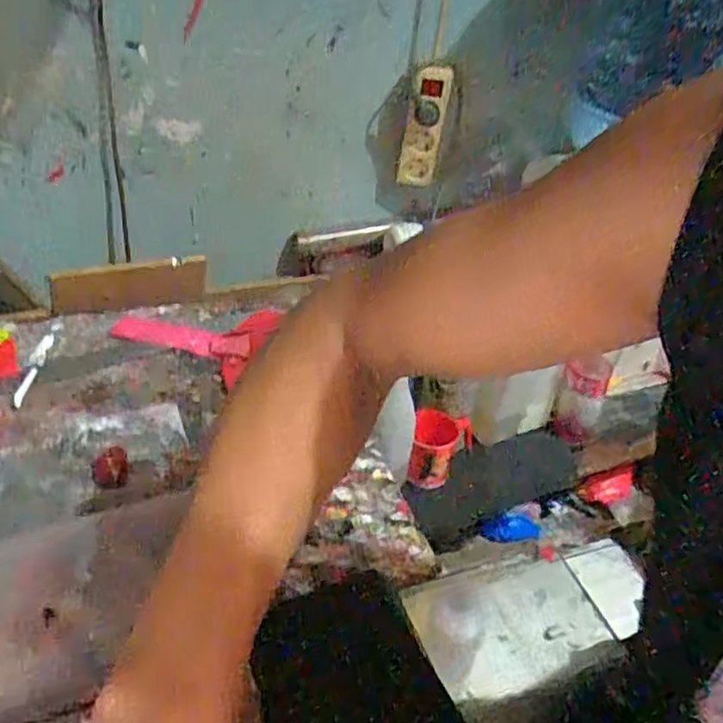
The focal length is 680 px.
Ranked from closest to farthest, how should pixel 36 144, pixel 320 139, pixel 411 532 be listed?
1. pixel 411 532
2. pixel 36 144
3. pixel 320 139

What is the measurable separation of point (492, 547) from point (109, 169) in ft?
2.723

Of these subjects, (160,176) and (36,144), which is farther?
(160,176)

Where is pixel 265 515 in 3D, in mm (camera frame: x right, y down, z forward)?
(-47, 75, 334)

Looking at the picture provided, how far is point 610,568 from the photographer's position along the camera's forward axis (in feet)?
4.303

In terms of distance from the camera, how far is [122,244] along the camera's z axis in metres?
1.174

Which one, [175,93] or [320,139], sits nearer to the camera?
[175,93]

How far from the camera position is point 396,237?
1009 millimetres

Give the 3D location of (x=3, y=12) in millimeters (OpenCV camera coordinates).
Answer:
(-323, -314, 613)

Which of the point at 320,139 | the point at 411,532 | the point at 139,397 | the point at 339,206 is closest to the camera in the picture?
the point at 411,532

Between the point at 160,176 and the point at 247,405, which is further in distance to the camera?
the point at 160,176

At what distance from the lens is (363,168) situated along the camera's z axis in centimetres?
109.8

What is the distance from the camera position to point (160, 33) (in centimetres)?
70.3

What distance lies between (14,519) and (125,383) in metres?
0.173

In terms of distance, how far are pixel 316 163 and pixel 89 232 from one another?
378 millimetres

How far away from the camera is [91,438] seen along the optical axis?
587mm

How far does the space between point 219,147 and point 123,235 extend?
0.914ft

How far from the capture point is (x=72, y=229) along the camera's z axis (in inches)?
41.27

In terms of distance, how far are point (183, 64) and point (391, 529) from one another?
58.4cm

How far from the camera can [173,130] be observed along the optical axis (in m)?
0.956

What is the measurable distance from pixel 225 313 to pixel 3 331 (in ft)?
0.729

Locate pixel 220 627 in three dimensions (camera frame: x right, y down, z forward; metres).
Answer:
(-0.061, 0.115, 0.294)

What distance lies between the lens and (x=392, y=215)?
1.139 meters
